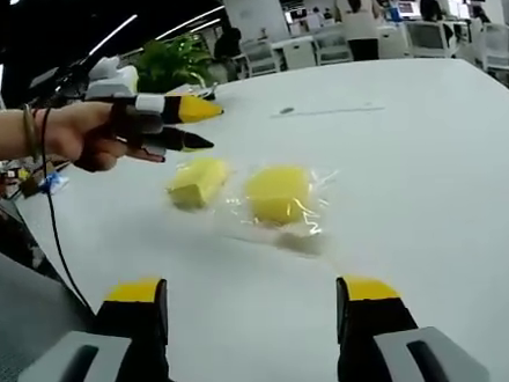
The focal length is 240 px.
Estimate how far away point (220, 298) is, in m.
0.227
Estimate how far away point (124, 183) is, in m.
0.567
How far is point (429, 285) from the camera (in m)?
0.158
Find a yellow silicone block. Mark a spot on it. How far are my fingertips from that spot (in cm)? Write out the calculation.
Where the fingertips would meet: pixel (272, 274), depth ~ 12.8 cm
Yellow silicone block: pixel (277, 192), depth ~ 28.8 cm
Ahead = object depth - fingertip depth = 28.8 - 12.8 = 16.0 cm
Right of the fingertips ~ 1.8 cm
Down from the fingertips ~ -3.4 cm
Straight-line distance = sqrt(ahead**2 + right**2 + down**2) = sqrt(16.0**2 + 1.8**2 + (-3.4)**2) = 16.5 cm
